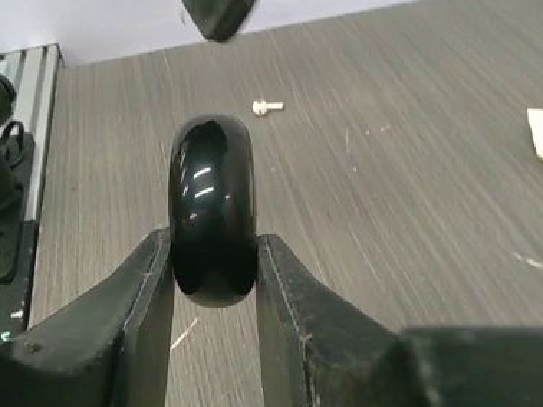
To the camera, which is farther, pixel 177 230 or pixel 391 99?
pixel 391 99

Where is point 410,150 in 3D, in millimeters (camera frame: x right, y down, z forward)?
(125, -49, 525)

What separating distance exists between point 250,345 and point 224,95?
1.020 ft

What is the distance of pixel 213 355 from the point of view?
0.387 m

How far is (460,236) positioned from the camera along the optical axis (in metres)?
0.449

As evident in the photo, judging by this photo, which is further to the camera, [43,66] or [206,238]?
[43,66]

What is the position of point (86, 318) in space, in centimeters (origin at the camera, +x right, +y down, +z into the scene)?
(-2.9, 1.8, 8.7)

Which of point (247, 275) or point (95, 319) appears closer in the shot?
point (95, 319)

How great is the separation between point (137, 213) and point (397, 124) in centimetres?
26.1

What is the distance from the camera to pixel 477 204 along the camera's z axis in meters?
0.470

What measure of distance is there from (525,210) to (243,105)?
0.287 meters

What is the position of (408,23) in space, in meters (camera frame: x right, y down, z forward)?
(0.167, -0.220, 0.694)

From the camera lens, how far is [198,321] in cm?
40.8

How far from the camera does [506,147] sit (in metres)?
0.519

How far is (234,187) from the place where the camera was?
0.128 meters

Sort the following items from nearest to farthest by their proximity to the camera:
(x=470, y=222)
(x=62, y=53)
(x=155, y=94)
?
(x=470, y=222) < (x=155, y=94) < (x=62, y=53)

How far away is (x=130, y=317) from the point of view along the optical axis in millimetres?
88

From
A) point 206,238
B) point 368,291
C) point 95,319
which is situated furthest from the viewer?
point 368,291

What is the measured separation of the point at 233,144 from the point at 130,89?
0.539m

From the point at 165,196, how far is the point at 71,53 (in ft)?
1.167

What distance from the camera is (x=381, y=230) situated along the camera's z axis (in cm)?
45.7

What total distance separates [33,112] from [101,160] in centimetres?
13.2

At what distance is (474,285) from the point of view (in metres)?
0.415
